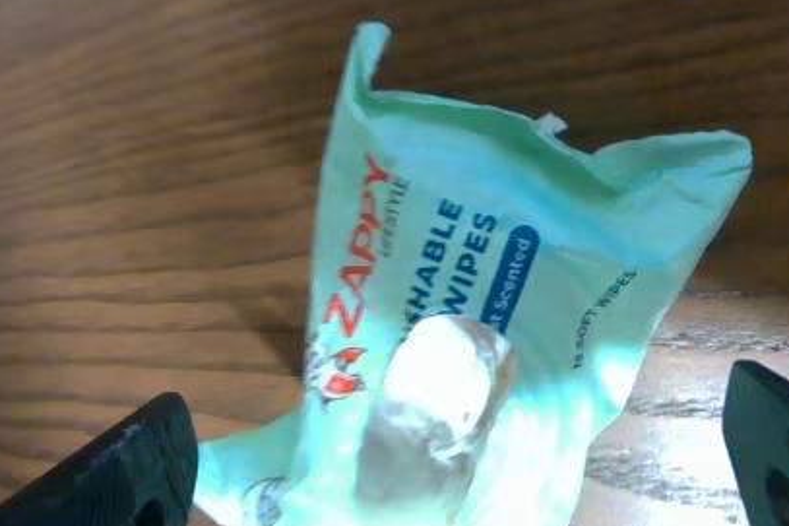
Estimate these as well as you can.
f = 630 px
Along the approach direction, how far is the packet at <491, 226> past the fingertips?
about 1.6 centimeters

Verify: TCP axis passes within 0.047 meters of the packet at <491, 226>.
yes

